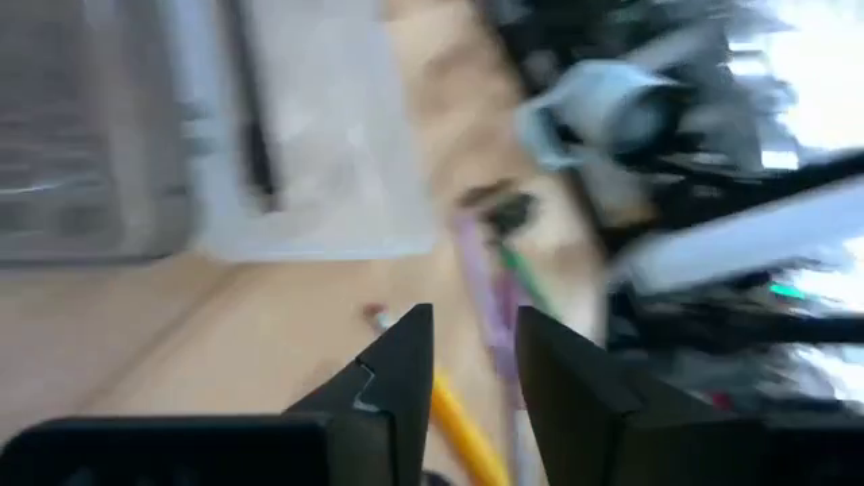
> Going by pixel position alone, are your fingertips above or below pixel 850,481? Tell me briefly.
The fingertips appear above pixel 850,481 in the shot.
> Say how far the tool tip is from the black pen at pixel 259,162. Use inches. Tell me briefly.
Estimated at 5.0 in.
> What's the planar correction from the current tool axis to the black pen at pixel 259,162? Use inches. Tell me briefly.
Shift 3.4 in left and 1.0 in up.
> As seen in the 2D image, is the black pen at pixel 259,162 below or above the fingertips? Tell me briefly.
In the 2D image, the black pen at pixel 259,162 is above the fingertips.
